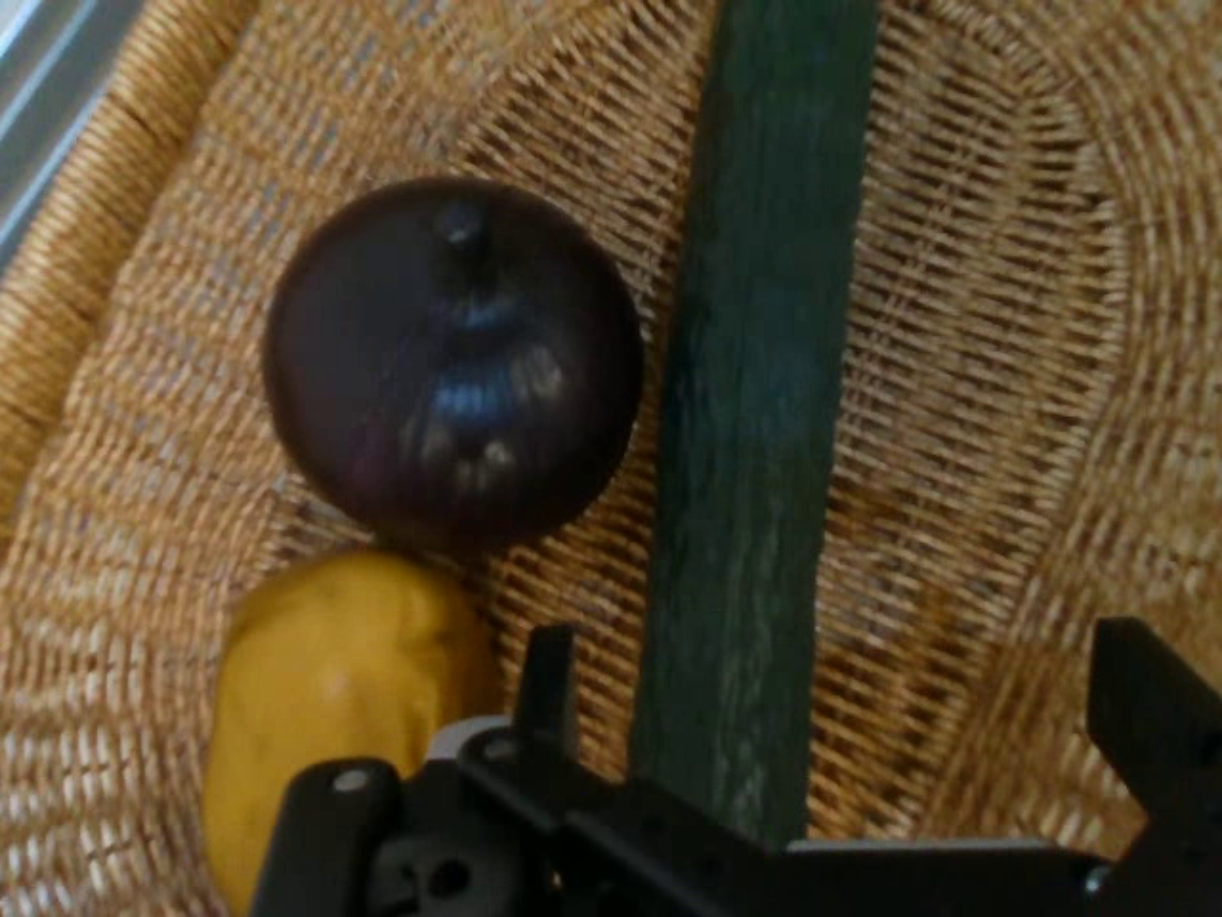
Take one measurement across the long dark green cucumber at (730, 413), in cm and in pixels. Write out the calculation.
Real size ≈ 3.6 cm
Edge pixels: (664, 408), (835, 423)
Size in pixels = √((835 - 664)² + (423 - 408)²) = 172 px
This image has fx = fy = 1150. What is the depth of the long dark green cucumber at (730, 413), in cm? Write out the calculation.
Depth = focal length · real size / size in pixels = 1150 · 3.6 / 172 = 24.1 cm
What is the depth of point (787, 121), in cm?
24.9
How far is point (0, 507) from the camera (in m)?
0.252
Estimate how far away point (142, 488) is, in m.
0.285
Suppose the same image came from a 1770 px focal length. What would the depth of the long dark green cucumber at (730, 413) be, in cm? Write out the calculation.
Depth = focal length · real size / size in pixels = 1770 · 3.6 / 172 = 37.0 cm
